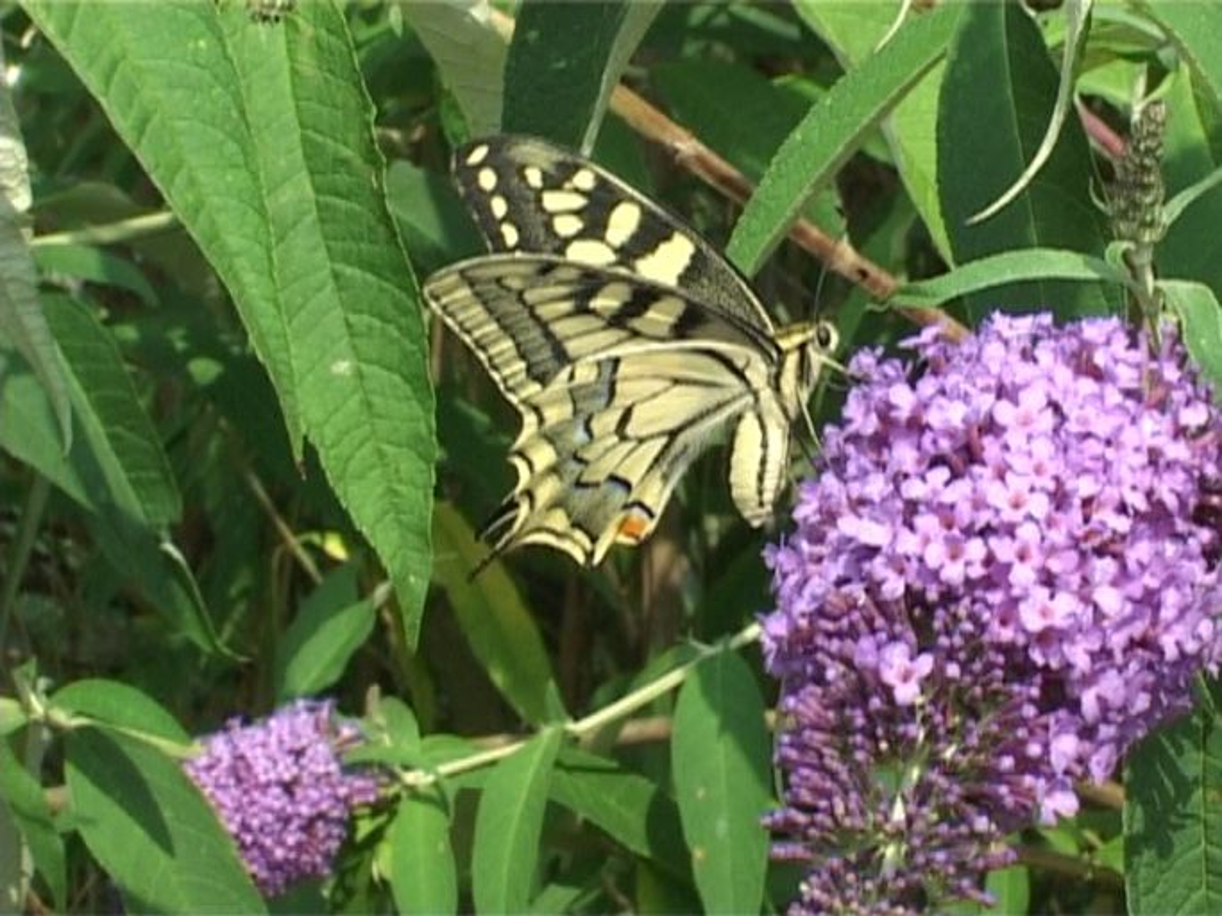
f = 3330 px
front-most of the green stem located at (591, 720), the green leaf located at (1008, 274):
The green leaf.
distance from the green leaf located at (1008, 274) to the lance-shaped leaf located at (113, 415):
6 inches.
